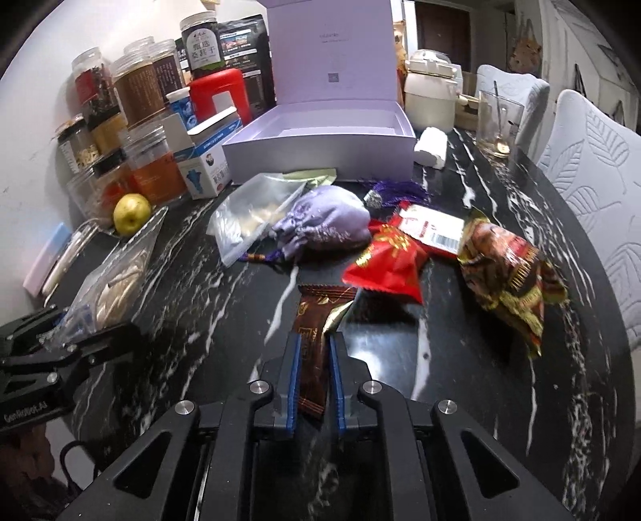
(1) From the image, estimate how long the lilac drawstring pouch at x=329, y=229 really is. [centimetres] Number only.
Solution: 7
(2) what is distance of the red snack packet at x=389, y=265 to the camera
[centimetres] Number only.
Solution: 14
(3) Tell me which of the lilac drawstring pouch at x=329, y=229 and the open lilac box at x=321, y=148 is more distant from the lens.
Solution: open lilac box
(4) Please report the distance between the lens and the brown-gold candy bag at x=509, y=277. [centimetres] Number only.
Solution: 11
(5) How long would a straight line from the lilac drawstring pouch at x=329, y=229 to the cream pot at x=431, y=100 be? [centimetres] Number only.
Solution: 34
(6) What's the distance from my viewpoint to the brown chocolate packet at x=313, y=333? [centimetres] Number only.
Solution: 12
